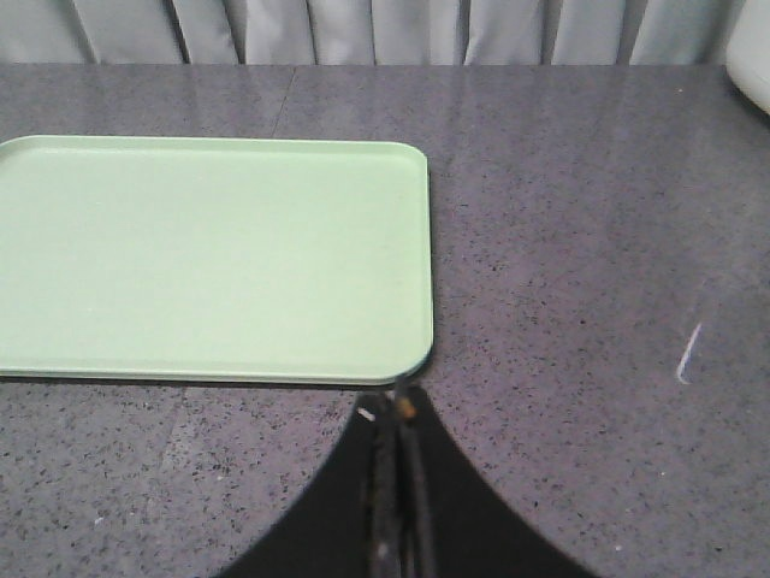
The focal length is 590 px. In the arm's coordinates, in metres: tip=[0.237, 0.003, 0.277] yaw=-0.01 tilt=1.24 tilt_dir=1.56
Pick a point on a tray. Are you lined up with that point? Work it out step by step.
Tray: pixel (218, 259)
Spot straight below the gripper: below the image
Gap right in the image ≈ -0.124 m
Gap up in the image ≈ 0.259 m
Image right, in the arm's axes = (cos(yaw), sin(yaw)) = (cos(-0.01), sin(-0.01)) = (1.000, -0.010)
Image up, in the arm's axes = (-sin(yaw), cos(yaw)) = (0.010, 1.000)
Move = gap right × image right + gap up × image up = -0.124 × (1.000, -0.010) + 0.259 × (0.010, 1.000) = (-0.121, 0.260) m
Target = tip + move = (0.237, 0.003) + (-0.121, 0.260) = (0.116, 0.263) m
Length of the move = √((-0.121)² + 0.260²) = 0.287 m
Lined up (within 0.02 m)? 0.287 ≥ 0.02, so no
